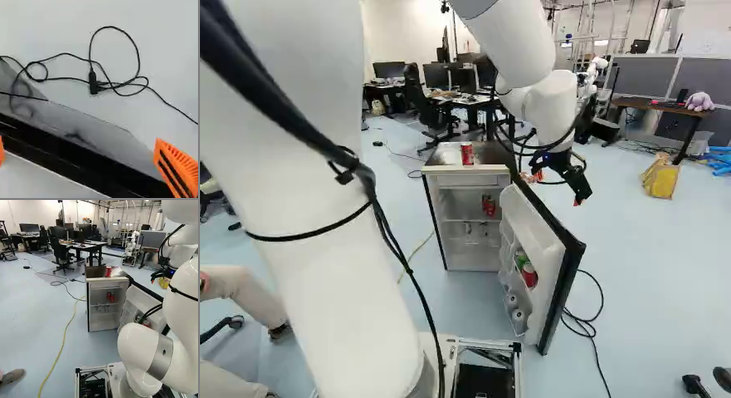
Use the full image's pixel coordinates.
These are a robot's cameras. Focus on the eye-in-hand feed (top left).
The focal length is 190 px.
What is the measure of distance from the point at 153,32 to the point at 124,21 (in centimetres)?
16.7

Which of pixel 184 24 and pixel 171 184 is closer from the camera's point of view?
pixel 171 184

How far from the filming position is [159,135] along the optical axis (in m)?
1.034

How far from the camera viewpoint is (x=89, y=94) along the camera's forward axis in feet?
3.455

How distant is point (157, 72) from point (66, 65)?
1.638 feet

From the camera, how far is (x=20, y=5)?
1.093 meters

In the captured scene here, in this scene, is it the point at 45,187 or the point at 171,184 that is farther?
the point at 45,187

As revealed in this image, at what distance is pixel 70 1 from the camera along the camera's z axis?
1.090 metres

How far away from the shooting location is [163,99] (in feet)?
3.435

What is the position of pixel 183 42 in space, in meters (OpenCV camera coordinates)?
(0.446, -0.302, 1.066)

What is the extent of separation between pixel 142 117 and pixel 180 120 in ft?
0.650

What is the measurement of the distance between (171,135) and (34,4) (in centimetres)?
106.9

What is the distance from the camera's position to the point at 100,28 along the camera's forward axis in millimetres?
1077

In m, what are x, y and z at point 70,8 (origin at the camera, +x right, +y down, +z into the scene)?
(-0.164, -0.522, 1.087)

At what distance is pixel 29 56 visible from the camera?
1070 millimetres

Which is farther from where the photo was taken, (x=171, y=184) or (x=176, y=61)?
(x=176, y=61)

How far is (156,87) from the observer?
3.450ft
